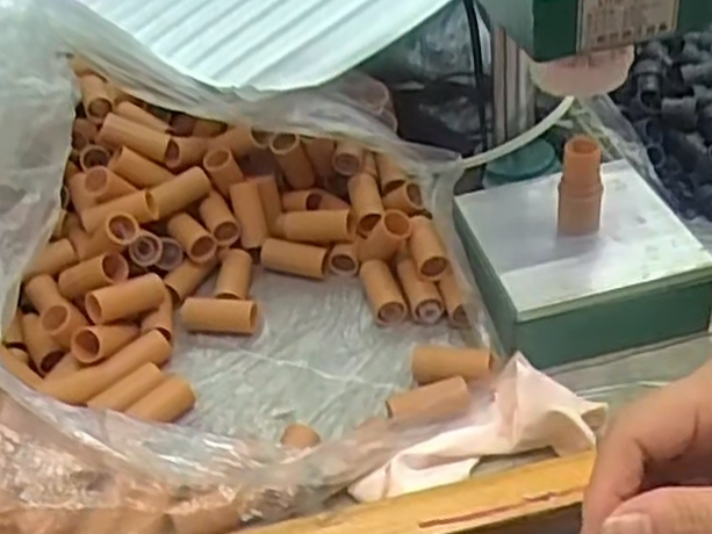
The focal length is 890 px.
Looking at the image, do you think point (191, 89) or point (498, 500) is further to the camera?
point (191, 89)

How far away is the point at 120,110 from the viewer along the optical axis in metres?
0.642

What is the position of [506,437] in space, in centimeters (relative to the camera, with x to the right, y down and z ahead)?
(8.1, 9.1, 47.7)

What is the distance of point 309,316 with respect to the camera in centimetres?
58.0

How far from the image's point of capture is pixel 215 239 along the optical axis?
608mm

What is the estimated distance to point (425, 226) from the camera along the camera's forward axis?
58.4 centimetres

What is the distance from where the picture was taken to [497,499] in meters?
0.430

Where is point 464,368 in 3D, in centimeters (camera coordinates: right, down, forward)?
(6.3, 5.9, 51.6)

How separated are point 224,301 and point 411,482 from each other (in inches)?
6.86

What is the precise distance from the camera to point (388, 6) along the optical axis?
2.227 feet

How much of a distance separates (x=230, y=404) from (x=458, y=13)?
313 mm

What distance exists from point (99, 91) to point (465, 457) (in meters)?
0.374

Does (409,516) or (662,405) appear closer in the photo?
(662,405)

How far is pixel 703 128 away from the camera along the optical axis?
24.64 inches

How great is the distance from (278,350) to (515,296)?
6.04 inches

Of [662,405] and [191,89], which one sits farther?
[191,89]

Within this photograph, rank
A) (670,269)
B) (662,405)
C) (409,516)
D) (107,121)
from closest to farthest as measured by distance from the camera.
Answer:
(662,405) → (409,516) → (670,269) → (107,121)

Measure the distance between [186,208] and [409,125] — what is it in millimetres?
188

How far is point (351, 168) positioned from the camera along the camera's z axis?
633 millimetres

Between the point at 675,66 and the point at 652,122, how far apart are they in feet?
0.186

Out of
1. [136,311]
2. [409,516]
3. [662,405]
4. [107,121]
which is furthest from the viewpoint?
[107,121]

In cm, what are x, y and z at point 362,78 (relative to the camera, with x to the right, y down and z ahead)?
(0.5, -14.1, 66.2)

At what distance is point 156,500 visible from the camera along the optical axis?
0.421m
